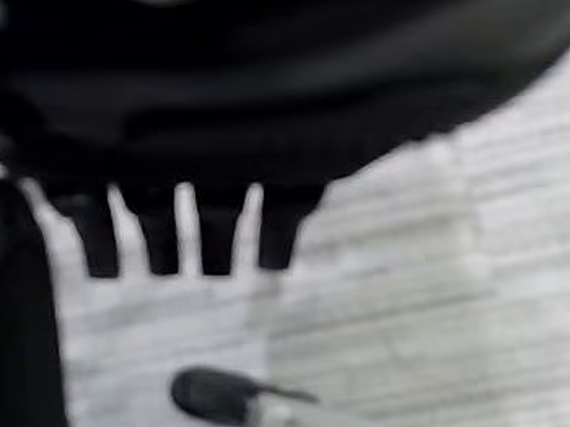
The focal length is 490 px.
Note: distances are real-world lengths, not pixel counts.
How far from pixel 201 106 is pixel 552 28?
40 mm

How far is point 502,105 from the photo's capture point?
0.070 meters

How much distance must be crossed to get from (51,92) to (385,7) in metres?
0.035

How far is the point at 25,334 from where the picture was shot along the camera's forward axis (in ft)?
0.202

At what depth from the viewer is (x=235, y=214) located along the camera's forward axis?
0.126m

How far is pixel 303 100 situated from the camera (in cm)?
6.1

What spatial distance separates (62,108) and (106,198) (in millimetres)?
61

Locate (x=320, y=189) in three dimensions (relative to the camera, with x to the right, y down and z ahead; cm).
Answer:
(0.7, -0.5, 11.5)

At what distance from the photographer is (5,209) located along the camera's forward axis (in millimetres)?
59

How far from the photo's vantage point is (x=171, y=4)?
1.99 inches

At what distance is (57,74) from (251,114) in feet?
0.073

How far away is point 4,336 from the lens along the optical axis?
2.26 inches

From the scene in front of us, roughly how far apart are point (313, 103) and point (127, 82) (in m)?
0.022

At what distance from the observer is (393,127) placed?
2.72 inches

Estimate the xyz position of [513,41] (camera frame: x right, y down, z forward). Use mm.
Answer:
(24, -18, 61)

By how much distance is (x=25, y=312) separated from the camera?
0.201 feet

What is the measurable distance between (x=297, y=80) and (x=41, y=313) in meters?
0.046

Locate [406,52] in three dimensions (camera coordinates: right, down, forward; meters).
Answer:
(0.013, -0.017, 0.058)
